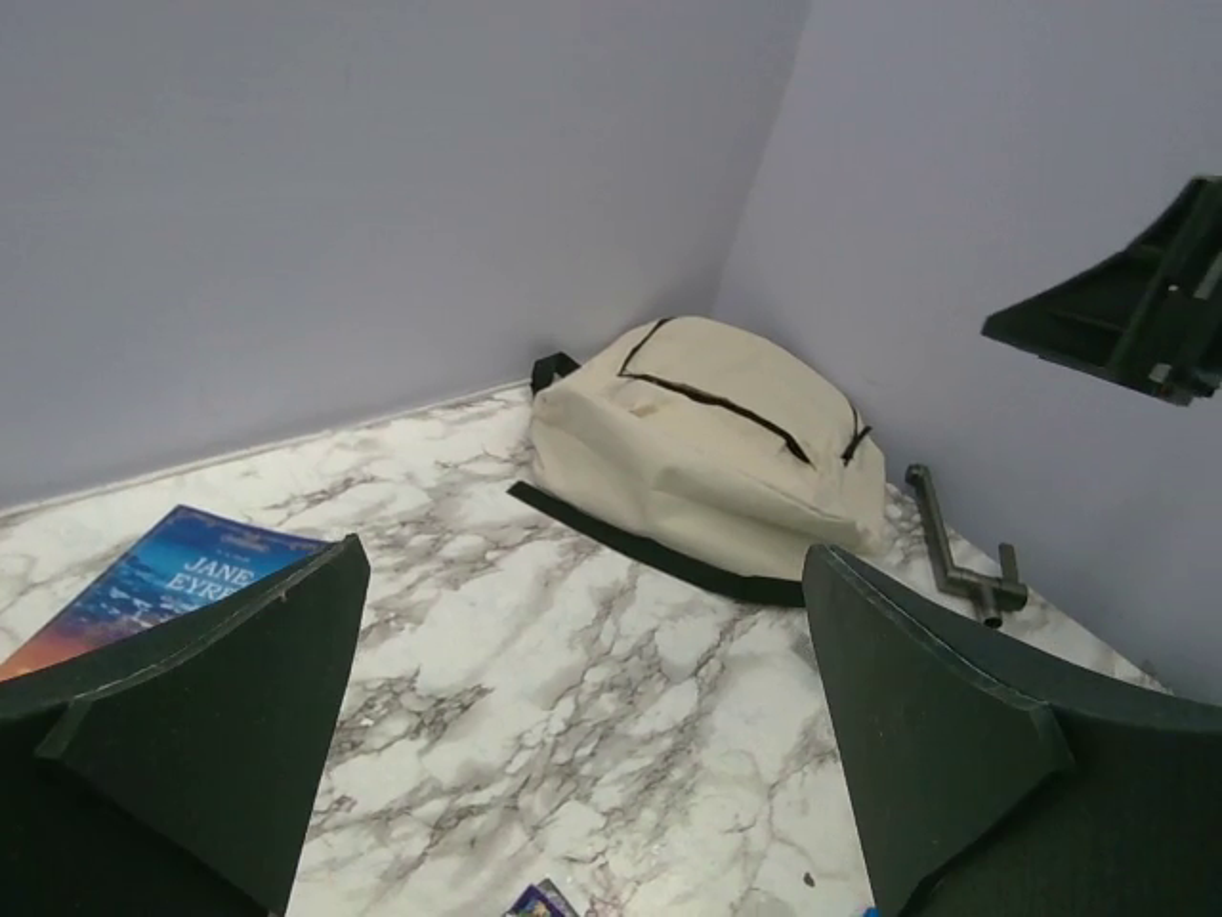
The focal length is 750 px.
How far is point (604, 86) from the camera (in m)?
0.724
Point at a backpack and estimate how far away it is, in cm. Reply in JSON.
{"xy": [707, 449], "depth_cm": 73.2}
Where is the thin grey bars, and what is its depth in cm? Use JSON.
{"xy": [938, 547], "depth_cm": 79.3}
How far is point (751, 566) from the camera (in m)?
0.691
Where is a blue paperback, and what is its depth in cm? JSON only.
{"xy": [163, 583], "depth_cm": 53.8}
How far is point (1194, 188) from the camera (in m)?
0.349
